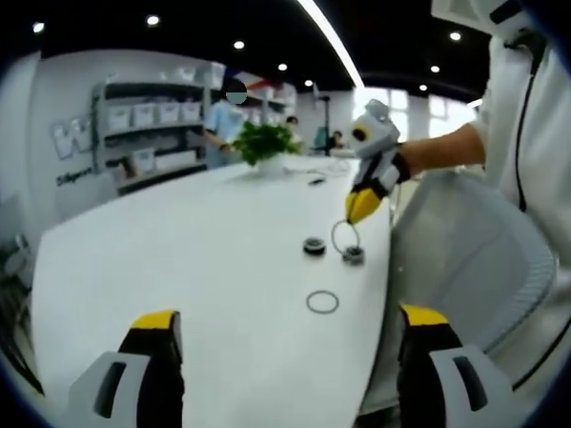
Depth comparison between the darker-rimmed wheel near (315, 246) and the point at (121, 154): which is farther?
The point at (121, 154).
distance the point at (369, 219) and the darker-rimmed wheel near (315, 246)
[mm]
Approximately 236 mm.
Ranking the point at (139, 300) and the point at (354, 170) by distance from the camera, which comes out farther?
The point at (354, 170).
